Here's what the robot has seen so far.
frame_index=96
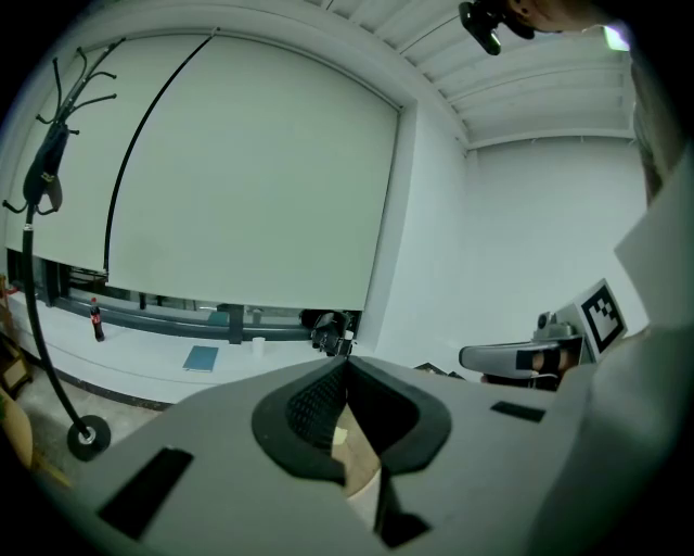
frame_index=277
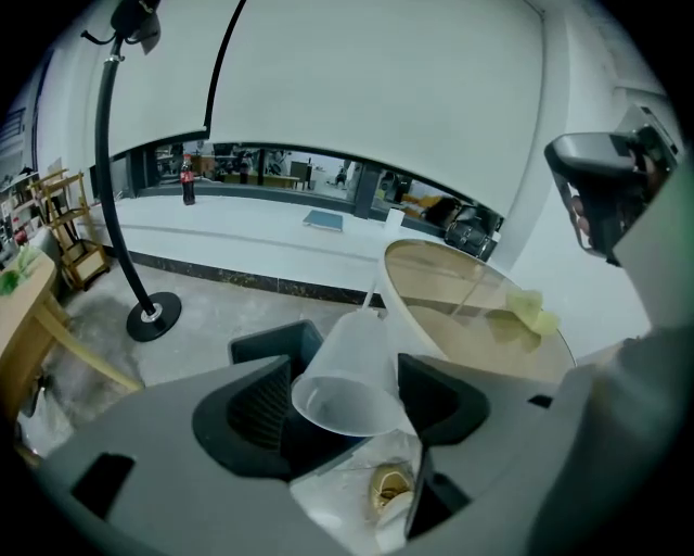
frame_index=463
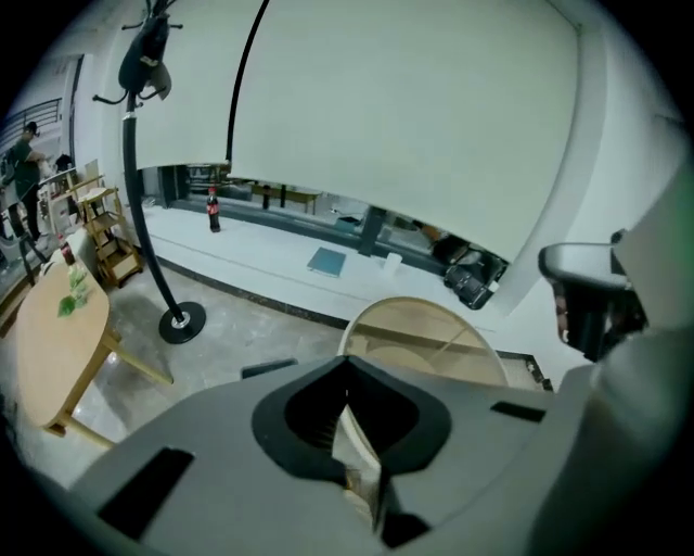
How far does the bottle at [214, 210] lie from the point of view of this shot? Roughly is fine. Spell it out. seven hundred four millimetres
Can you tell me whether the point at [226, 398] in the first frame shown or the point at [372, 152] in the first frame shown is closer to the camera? the point at [226, 398] in the first frame shown
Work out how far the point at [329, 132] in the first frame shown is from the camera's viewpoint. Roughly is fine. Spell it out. eight hundred ninety millimetres
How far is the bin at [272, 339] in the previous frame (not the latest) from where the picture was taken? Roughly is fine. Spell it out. three hundred thirty millimetres
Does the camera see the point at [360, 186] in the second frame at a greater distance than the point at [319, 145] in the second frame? yep
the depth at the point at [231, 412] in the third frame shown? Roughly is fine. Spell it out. forty-four millimetres
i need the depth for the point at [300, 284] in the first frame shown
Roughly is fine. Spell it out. nine hundred ninety-nine millimetres
